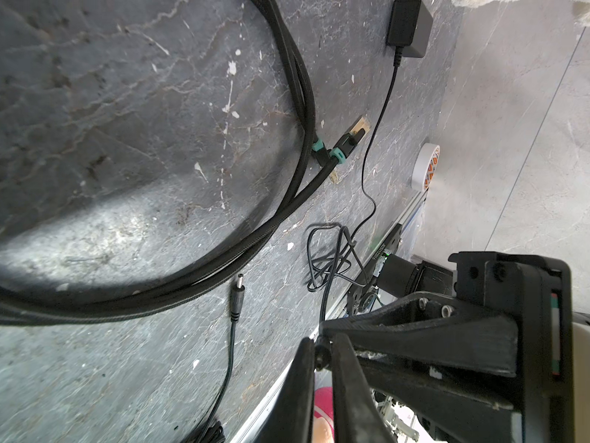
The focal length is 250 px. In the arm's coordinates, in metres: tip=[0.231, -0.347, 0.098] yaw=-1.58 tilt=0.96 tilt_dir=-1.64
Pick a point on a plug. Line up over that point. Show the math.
Plug: pixel (238, 289)
Spot straight below the gripper: (193, 261)
Gap right in the image ≈ 0.020 m
Gap up in the image ≈ -0.036 m
Image right, in the arm's axes = (cos(yaw), sin(yaw)) = (cos(-1.58), sin(-1.58)) = (-0.009, -1.000)
Image up, in the arm's axes = (-sin(yaw), cos(yaw)) = (1.000, -0.009)
Move = gap right * image right + gap up * image up = 0.020 * (-0.009, -1.000) + (-0.036) * (1.000, -0.009) = (-0.036, -0.020) m
Goal = tip + move = (0.231, -0.347) + (-0.036, -0.020) = (0.195, -0.367) m
Length of the move = sqrt((-0.036)^2 + (-0.020)^2) = 0.041 m
Lined up before the move (within 0.02 m)? 0.041 >= 0.02, so no
